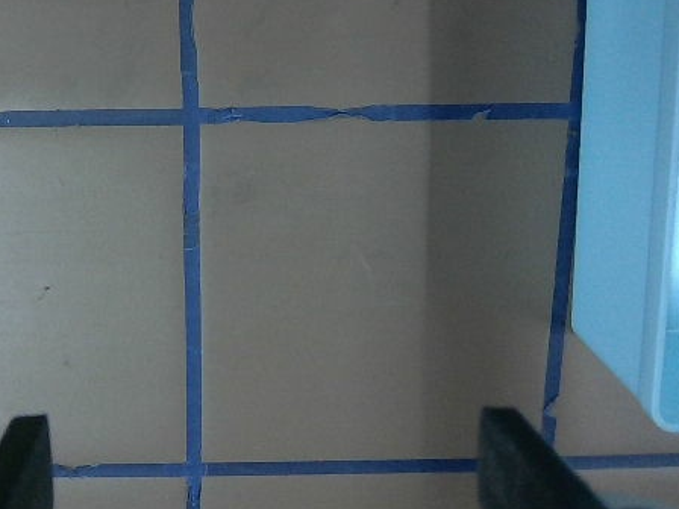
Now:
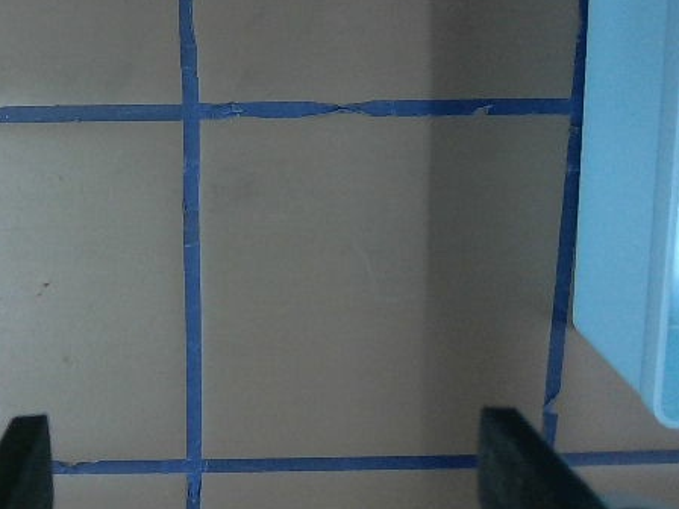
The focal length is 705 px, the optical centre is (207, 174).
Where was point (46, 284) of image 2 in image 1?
[46, 287]
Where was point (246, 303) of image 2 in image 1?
[246, 307]
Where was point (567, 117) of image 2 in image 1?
[566, 121]
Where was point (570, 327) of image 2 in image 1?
[569, 331]
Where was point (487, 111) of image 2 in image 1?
[486, 115]
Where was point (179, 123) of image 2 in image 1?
[179, 127]
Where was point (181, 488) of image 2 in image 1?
[181, 492]
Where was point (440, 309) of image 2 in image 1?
[439, 313]
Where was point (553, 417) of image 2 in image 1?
[552, 420]
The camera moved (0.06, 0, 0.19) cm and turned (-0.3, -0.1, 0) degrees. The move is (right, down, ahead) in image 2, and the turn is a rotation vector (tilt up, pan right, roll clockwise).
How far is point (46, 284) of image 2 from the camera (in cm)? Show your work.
Match in image 1: (46, 287)
Lens distortion: small
Without the rotation = (46, 287) rotated by (0.3, 0.1, 0) degrees = (47, 283)
Shift in x = 47 - 46 = 1 px, too small to triangulate
Depth by eye ~ 45.2 cm
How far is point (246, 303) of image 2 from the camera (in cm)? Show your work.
Match in image 1: (246, 307)
Lens distortion: small
Without the rotation = (246, 307) rotated by (0.3, 0.1, 0) degrees = (247, 303)
Shift in x = 247 - 246 = 1 px, too small to triangulate
Depth by eye ~ 45.5 cm
